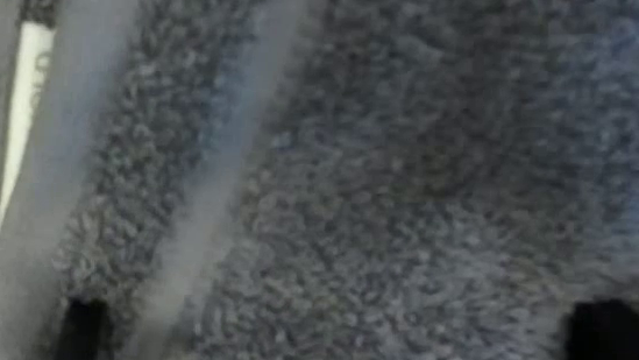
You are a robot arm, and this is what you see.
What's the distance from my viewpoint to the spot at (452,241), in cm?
14.7
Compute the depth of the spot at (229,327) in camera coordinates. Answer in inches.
5.8
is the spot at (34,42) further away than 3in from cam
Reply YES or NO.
YES.
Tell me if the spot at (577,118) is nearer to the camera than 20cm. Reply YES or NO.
YES.
